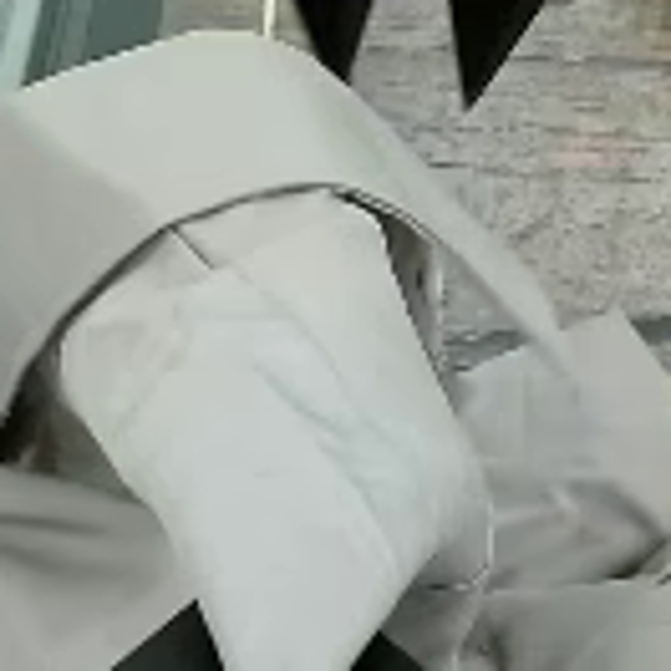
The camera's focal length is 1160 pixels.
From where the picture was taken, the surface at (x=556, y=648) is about 39.4 centimeters away.
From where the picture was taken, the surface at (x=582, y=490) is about 45.2 centimeters away.
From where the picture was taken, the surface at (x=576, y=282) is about 56.8 centimeters away.
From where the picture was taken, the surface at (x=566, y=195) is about 61.7 centimeters away.
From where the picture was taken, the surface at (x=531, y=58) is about 71.1 centimeters away.
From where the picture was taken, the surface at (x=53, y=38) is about 68.0 centimeters away.
